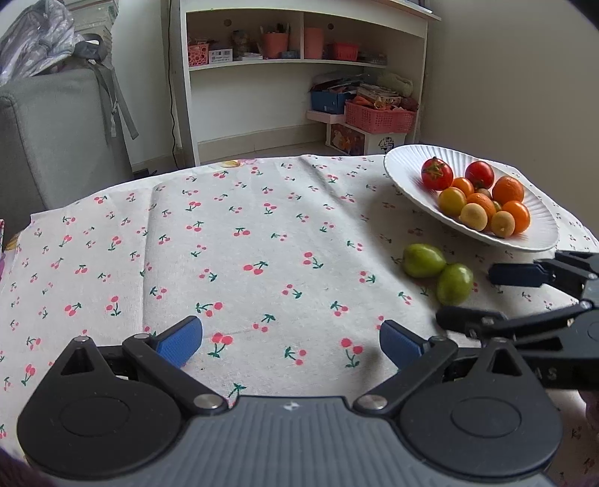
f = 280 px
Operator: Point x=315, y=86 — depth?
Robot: The depth is 1.157 m.
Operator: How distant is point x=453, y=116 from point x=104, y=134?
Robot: The distance is about 1.320 m.
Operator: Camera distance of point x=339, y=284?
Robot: Its depth is about 0.190 m.
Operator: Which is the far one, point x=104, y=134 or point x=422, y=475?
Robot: I'd go with point x=104, y=134.
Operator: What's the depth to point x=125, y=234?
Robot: Around 0.232 m.
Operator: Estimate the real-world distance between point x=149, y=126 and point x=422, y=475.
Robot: Close to 1.215 m.
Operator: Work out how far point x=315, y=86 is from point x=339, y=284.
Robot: They're about 1.279 m apart.
